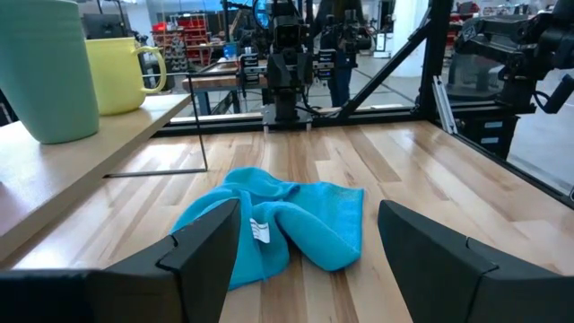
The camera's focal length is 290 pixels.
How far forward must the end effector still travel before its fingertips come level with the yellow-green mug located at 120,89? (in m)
0.279 m or so.
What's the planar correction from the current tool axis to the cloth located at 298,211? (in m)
To line the gripper up with the cloth located at 298,211 in its own frame, it should move 0.001 m left and 0.097 m down.
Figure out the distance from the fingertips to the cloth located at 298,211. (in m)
I estimate 0.201 m.
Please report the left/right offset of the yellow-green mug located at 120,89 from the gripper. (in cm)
For the yellow-green mug located at 120,89: 22.5 cm left.
